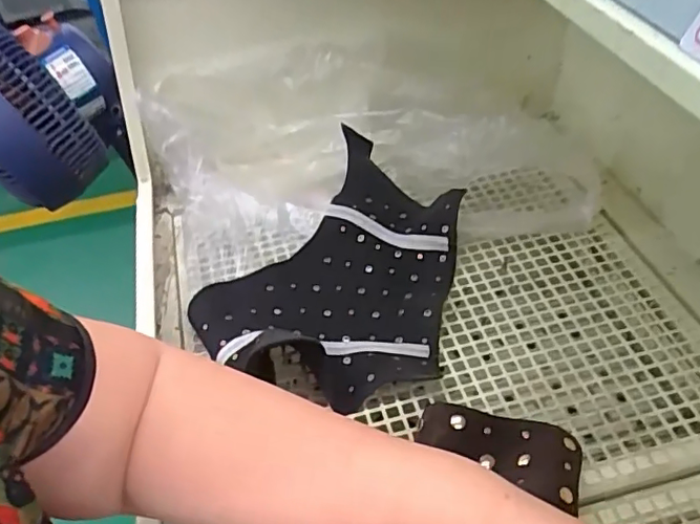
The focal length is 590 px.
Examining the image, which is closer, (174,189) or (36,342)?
(36,342)

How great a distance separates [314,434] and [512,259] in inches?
14.52

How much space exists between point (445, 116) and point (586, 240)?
7.54 inches

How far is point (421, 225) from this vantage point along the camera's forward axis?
1.946 ft

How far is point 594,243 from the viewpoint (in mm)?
600

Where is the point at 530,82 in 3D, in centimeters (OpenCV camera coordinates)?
(22.2, -21.8, 76.0)

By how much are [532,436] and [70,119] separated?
69.3cm

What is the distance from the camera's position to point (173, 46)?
0.621 meters

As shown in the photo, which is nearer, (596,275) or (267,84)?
(596,275)

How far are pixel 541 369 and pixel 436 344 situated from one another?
0.296 ft

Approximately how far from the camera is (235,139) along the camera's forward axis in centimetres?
66.8

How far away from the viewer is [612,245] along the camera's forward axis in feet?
1.959

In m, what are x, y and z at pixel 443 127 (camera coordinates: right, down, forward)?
(0.097, -0.137, 0.636)

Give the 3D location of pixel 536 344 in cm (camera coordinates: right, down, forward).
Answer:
(16.2, 7.2, 51.1)

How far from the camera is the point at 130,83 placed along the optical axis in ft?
2.010

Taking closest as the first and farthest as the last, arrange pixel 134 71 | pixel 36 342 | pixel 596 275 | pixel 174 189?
pixel 36 342 < pixel 596 275 < pixel 134 71 < pixel 174 189

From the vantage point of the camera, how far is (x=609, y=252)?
0.592 meters

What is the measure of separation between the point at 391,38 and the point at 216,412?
554 millimetres

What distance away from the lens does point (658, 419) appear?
0.445m

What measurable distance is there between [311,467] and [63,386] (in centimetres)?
11.1

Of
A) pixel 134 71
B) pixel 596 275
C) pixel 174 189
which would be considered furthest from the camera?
pixel 174 189

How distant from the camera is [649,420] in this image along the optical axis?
0.446m
